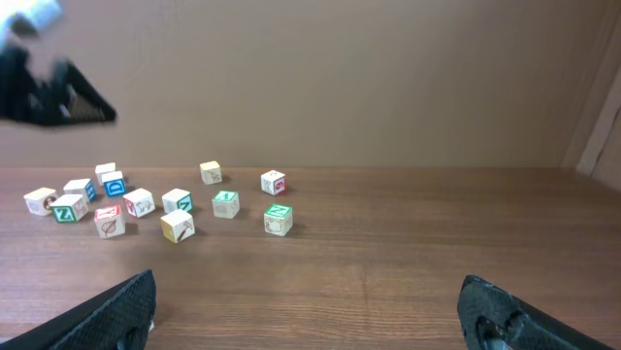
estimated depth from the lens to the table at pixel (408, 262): 38.0 cm
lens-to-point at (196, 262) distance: 38.3 cm
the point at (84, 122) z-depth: 31.1 cm
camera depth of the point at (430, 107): 59.5 cm
